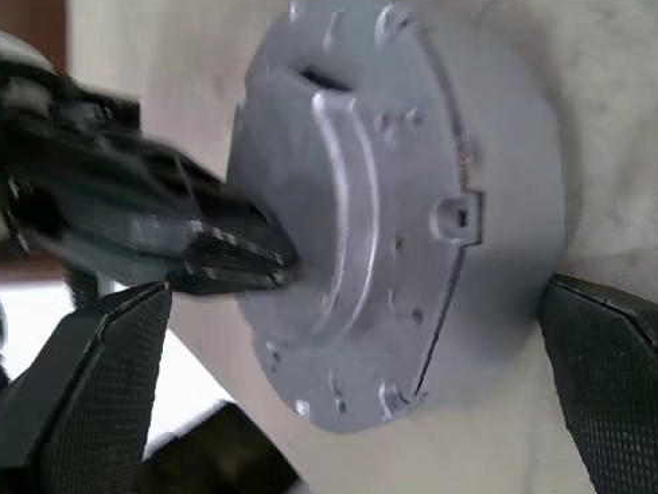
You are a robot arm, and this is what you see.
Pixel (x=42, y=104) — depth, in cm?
Close to 12.5 centimetres.

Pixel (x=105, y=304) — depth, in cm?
Close to 8.1 centimetres.

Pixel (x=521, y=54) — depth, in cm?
Close to 10.6 centimetres.

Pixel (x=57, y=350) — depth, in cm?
Close to 6.7 centimetres.

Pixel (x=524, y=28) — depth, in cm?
Close to 10.5 centimetres.

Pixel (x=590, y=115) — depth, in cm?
Close to 9.7 centimetres.

